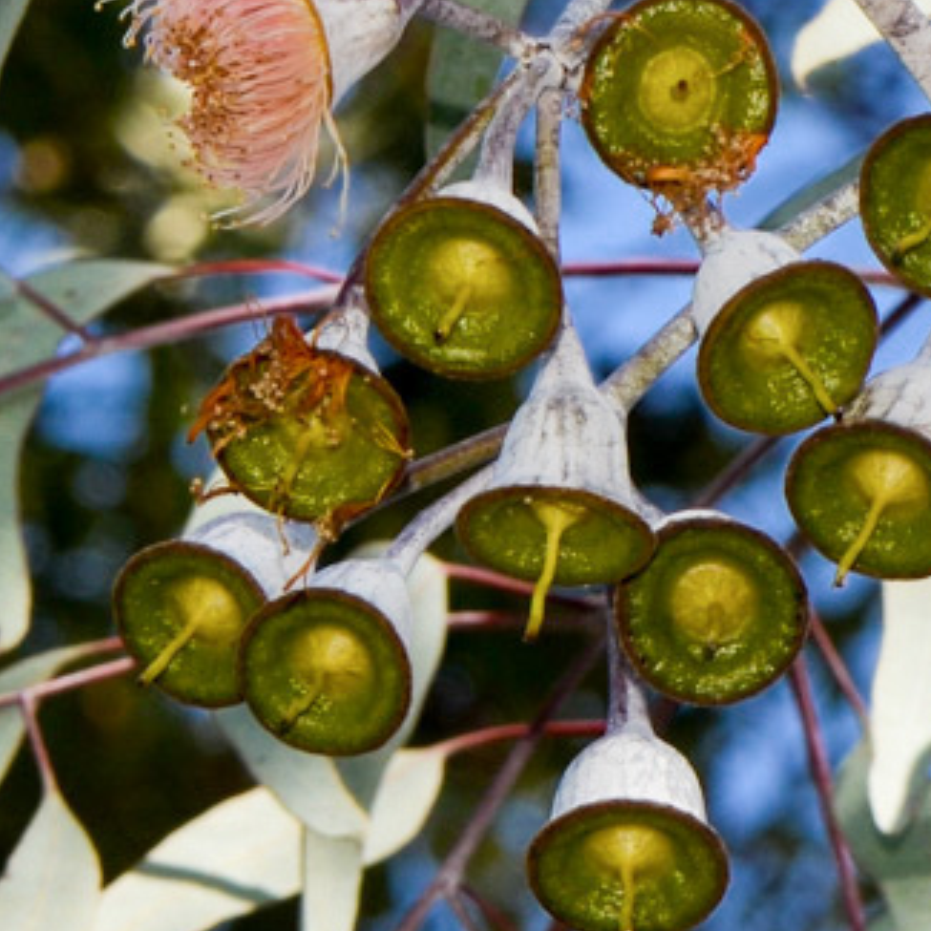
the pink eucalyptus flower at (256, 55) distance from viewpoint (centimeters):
44.4
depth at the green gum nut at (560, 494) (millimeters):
408
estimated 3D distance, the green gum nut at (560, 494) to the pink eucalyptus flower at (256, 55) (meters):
0.059
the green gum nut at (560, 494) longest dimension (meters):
0.025
